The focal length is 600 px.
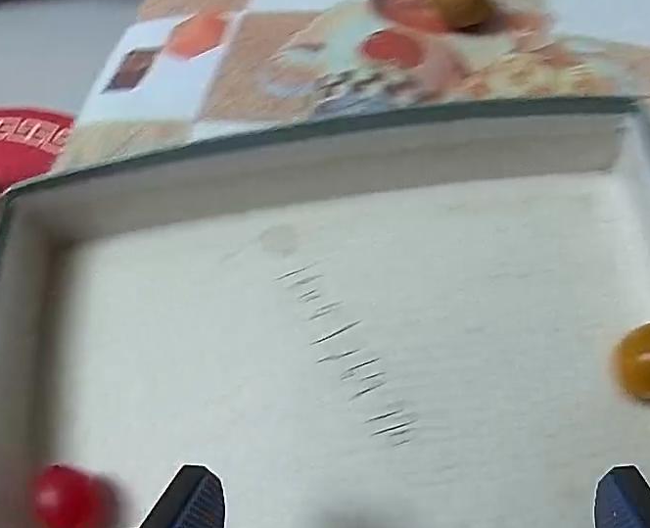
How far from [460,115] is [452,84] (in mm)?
55

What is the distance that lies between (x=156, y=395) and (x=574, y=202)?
14.7cm

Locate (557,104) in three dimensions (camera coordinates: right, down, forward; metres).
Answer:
(0.067, -0.049, 0.165)

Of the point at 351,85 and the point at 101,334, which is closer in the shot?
the point at 101,334

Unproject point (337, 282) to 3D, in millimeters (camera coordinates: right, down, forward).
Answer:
(4, 6, 185)

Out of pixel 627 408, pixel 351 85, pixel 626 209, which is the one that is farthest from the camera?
pixel 351 85

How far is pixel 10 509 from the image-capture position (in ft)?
0.521

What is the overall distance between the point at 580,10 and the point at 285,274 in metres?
0.171

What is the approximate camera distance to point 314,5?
25.2cm

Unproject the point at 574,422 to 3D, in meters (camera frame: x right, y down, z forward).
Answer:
(0.069, 0.044, 0.154)

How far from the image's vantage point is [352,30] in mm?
241

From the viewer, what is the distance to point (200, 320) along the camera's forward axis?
18.7 centimetres

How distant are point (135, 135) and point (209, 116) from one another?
0.032 meters

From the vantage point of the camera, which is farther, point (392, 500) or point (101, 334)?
point (101, 334)

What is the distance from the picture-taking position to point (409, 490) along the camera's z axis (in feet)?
0.503

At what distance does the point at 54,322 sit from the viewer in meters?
0.198

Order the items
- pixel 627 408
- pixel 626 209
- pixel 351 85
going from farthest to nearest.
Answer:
1. pixel 351 85
2. pixel 626 209
3. pixel 627 408

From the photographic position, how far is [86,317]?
0.643ft

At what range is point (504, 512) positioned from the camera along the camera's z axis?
0.146 meters

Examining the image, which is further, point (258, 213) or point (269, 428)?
point (258, 213)

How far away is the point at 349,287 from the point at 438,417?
4.8cm

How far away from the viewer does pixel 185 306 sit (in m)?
0.191

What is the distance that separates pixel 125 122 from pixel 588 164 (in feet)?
0.593
